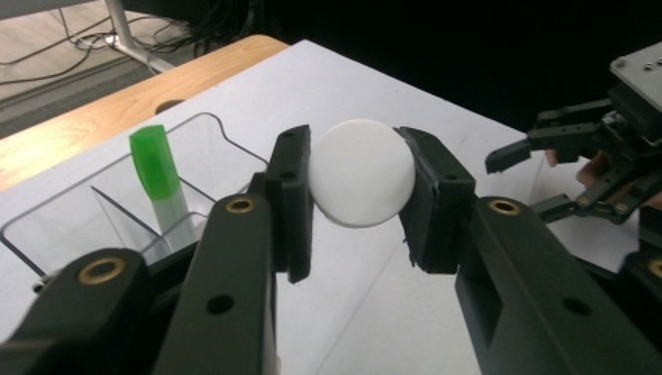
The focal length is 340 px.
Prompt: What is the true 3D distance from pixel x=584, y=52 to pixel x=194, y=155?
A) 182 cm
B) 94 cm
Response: B

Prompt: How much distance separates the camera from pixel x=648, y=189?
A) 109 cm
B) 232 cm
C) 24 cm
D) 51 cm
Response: C

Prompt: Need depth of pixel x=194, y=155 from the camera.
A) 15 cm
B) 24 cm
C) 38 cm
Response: B

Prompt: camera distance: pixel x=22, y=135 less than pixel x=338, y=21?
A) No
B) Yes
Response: B

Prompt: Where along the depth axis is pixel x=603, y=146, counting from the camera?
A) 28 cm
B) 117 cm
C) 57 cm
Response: A

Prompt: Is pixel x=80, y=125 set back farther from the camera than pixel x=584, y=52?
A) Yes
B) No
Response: B

